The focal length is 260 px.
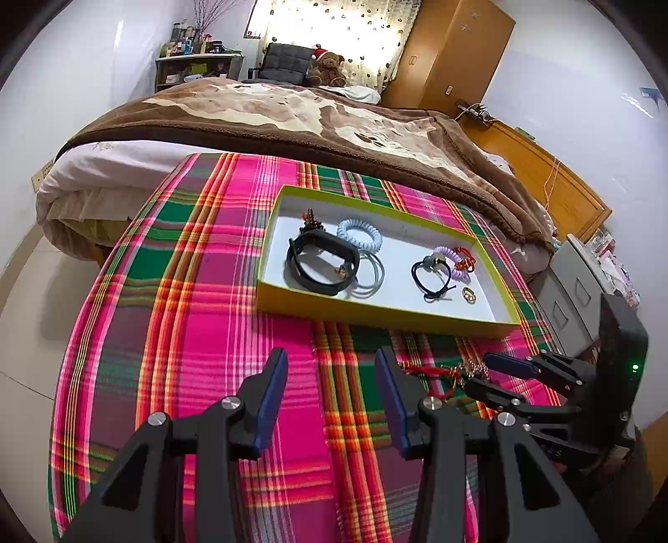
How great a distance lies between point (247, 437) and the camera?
6.7 cm

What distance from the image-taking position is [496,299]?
0.27 m

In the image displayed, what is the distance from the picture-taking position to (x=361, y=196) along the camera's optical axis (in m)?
0.36

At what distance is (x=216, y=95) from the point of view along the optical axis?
73.9 centimetres

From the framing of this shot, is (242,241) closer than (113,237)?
Yes

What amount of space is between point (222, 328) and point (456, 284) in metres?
0.26

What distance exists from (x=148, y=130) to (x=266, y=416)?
0.62 meters

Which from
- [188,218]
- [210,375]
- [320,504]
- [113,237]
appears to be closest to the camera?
[320,504]

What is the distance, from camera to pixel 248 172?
325mm

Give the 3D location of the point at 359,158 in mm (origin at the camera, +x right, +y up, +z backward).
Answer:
(66, 285, -516)

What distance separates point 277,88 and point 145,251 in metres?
1.55

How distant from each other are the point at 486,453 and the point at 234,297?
0.19 meters

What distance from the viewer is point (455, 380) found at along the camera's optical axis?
19.2 cm

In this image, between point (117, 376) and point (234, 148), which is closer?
point (117, 376)

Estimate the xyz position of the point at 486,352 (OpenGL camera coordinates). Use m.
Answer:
(0.154, -0.064, -0.213)

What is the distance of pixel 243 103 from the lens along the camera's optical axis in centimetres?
73.3

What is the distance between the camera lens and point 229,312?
18.4cm

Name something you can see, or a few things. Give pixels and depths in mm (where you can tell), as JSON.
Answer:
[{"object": "plaid cloth", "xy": [188, 334], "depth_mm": 162}, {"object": "light blue coil tie", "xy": [359, 234]}, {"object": "brown blanket", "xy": [292, 113], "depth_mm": 794}, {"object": "black band", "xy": [324, 263]}, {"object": "yellow-green tray", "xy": [376, 320], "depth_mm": 203}]
